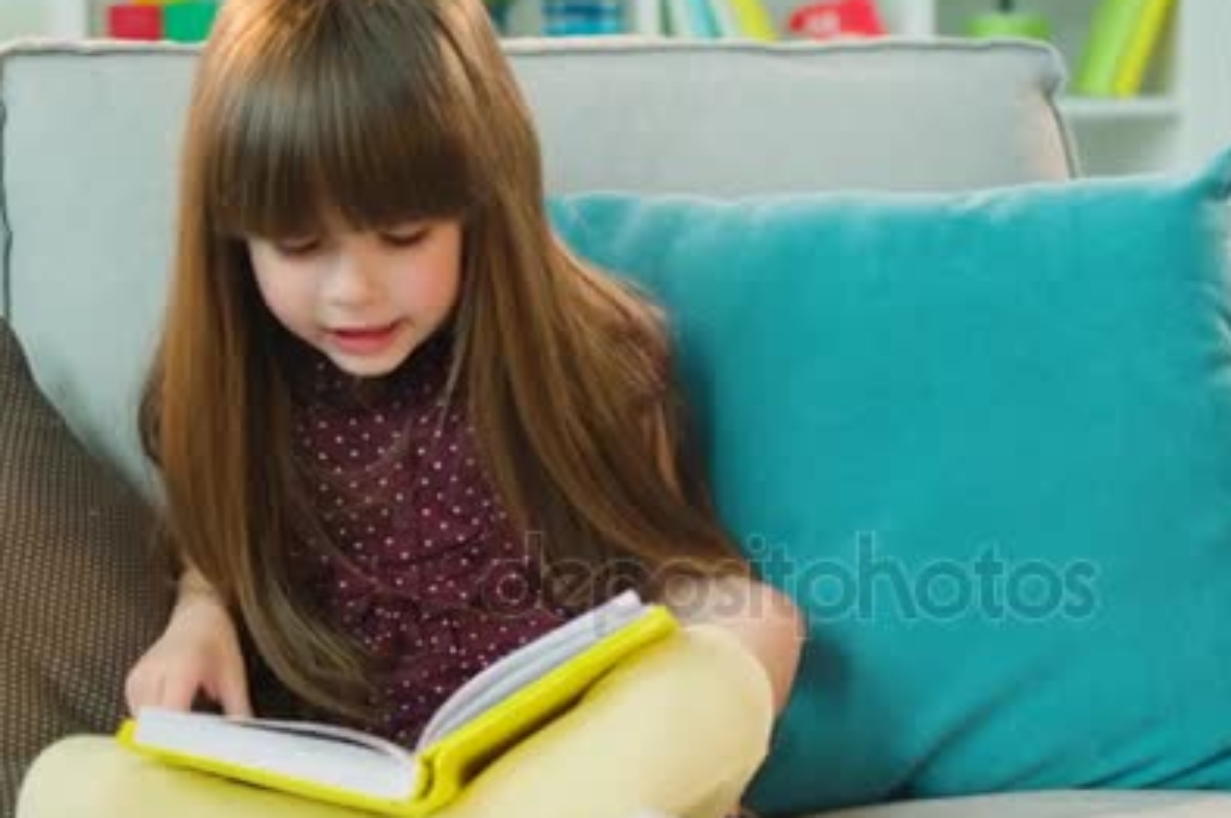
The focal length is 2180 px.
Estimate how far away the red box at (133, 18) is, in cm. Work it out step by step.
Edges: (104, 21), (163, 21)
Real size ~ 7.3 cm
Apparent size = 163 - 104 = 59 px
Depth = focal length * real size / apparent size = 2180 * 7.3 / 59 = 269.7 cm
